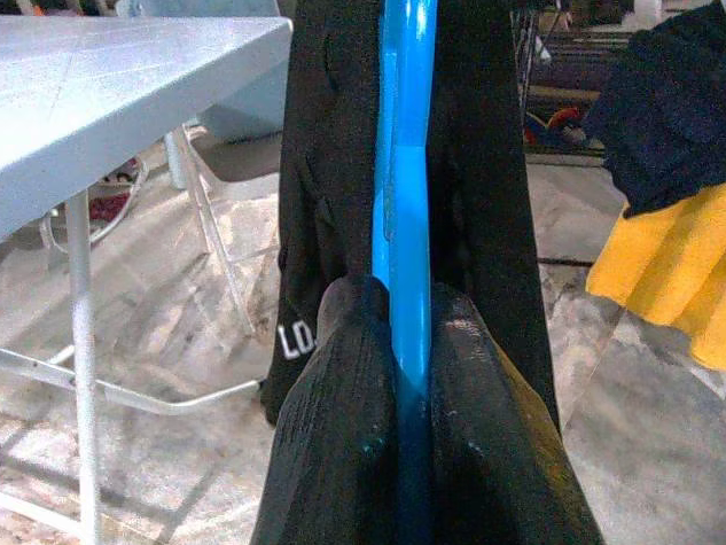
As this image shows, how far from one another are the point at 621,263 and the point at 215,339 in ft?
3.179

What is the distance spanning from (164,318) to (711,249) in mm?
1225

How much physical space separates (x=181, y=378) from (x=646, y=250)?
3.480 feet

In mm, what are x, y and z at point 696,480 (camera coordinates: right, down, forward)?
(612, 381, 849)

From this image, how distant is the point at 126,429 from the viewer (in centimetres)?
96.0

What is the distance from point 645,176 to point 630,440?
0.512 meters

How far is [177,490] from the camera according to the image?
86.2 centimetres

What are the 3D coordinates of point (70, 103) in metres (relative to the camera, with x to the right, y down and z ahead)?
(-0.235, -0.136, 0.374)

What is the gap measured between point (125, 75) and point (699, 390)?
1.191 meters

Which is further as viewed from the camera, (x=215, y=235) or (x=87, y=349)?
(x=215, y=235)

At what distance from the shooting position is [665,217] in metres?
0.928

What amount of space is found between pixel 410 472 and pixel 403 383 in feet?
0.040

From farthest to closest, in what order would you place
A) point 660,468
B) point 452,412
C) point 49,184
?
point 660,468, point 49,184, point 452,412

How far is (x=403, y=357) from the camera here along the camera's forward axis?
69mm

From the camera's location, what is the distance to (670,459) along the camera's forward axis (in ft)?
2.884

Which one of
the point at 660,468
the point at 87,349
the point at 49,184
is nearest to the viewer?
the point at 49,184

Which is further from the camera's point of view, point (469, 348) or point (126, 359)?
point (126, 359)

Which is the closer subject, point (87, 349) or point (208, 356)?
point (87, 349)

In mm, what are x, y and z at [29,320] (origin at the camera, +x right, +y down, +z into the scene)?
(-870, 126, 1213)

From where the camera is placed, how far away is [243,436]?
0.943 metres

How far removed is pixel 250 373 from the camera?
106.3cm

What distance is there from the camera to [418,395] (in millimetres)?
68

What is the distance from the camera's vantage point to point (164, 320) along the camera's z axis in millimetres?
1202
